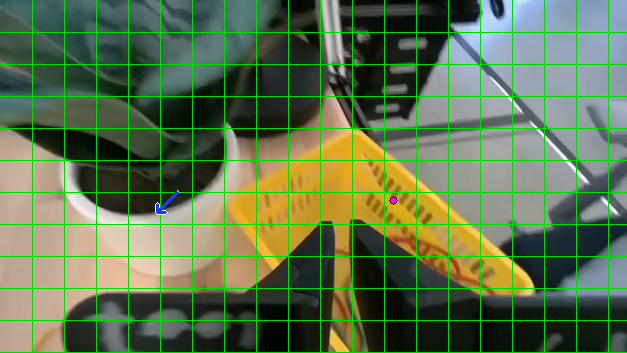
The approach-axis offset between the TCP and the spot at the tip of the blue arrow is 2.1 inches.
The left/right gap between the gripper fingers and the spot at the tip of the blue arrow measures 3.7 inches left.
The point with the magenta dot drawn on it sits 5.2 inches from the gripper's fingertips.
